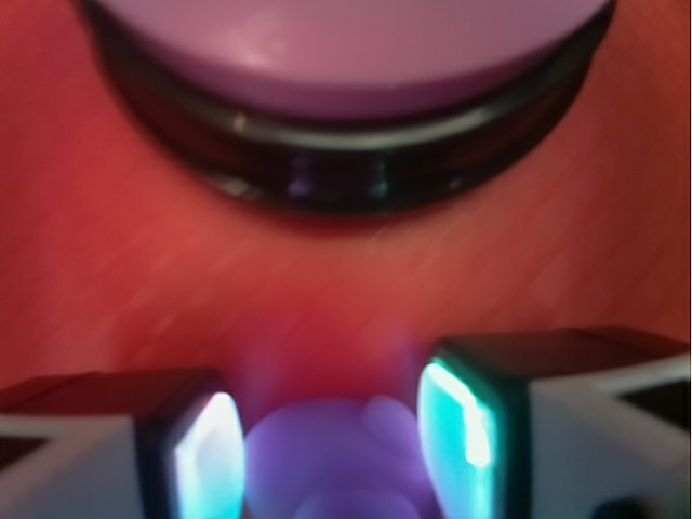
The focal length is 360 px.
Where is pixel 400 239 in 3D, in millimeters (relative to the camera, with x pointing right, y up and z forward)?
(14, 5, 69)

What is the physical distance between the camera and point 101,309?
0.07 m

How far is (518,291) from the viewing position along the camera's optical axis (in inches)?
2.67

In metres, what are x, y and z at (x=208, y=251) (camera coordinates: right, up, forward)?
(-0.024, 0.003, 0.069)

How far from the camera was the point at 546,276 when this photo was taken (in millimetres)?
68

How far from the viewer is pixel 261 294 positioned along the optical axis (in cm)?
6.9

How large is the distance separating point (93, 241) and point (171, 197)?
0.061ft

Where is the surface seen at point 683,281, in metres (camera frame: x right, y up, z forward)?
(0.075, -0.004, 0.067)

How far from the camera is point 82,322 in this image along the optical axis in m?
0.07

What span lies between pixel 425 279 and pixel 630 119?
55 millimetres

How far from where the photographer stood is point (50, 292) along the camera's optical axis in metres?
0.07

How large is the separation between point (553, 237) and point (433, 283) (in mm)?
26

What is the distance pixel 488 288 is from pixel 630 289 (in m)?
0.03

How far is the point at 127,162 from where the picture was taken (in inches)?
2.76

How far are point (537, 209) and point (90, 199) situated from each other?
0.09 m

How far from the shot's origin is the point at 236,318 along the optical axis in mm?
69

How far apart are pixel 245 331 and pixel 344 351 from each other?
0.064 feet

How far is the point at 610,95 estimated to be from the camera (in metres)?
0.07
